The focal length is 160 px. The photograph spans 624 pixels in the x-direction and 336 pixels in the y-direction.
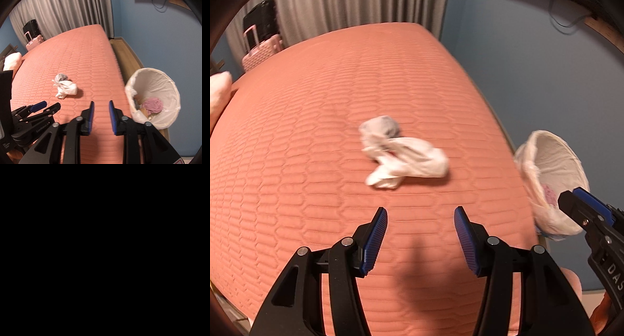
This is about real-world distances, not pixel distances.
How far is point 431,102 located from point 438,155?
0.165 metres

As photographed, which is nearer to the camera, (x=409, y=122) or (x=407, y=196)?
(x=407, y=196)

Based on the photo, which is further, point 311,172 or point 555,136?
point 555,136

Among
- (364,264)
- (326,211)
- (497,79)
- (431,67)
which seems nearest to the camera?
(364,264)

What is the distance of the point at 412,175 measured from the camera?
0.205m

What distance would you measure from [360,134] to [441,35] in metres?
1.624

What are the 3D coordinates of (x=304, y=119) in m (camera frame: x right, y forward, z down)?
(-0.240, 0.271, -0.103)

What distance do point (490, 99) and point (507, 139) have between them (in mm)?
328

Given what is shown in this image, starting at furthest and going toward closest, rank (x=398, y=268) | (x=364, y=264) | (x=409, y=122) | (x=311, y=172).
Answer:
(x=409, y=122) > (x=311, y=172) > (x=398, y=268) > (x=364, y=264)

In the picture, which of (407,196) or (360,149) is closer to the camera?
(407,196)

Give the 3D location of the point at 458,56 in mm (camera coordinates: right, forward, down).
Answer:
(406, 1315, -1125)

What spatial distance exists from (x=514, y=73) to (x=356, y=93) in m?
0.898

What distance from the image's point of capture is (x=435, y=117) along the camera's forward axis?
0.292 m

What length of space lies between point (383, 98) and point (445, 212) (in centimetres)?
25.3

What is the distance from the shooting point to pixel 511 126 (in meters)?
0.861

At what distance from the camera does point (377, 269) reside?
0.554 feet

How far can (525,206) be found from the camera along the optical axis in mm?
227

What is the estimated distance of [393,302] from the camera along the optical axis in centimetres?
14.8

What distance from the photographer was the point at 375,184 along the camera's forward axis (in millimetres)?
215

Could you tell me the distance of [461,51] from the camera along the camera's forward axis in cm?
122.2

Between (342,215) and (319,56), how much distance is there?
0.625m

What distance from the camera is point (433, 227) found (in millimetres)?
201

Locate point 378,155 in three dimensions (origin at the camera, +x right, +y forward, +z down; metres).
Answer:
(-0.049, 0.203, -0.015)
